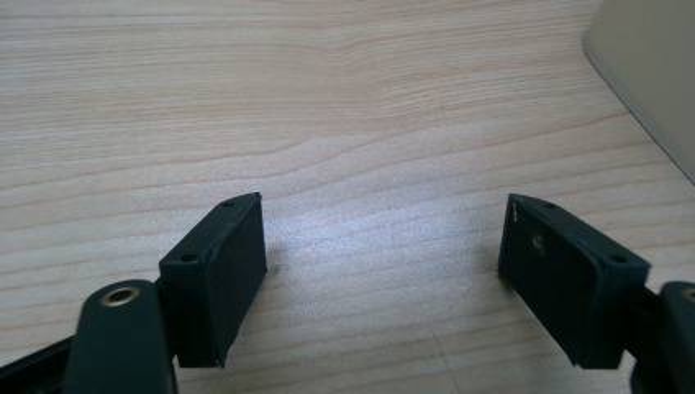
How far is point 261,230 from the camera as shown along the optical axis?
8.8 cm

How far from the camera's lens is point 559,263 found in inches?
2.82

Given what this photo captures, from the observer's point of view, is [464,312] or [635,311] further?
[464,312]

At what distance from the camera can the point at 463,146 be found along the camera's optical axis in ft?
0.415

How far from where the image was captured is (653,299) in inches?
2.41

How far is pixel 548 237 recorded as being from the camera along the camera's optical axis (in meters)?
0.074

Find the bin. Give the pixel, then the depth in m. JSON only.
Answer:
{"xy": [654, 74], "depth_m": 0.124}

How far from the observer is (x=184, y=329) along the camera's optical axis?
0.066m

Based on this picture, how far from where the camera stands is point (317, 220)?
0.112m

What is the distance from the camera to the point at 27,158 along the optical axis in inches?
4.83

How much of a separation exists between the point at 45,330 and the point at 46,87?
9.8cm

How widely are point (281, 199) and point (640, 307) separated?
0.304 ft

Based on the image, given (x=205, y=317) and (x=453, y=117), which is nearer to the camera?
(x=205, y=317)

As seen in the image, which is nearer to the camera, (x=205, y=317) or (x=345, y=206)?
(x=205, y=317)

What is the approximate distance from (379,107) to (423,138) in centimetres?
2.1

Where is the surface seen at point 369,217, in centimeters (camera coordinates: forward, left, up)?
(11.3, -0.7, -0.6)

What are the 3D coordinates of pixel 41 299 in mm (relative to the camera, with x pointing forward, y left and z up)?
(99, 86, -29)

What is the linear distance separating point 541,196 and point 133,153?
0.140 m
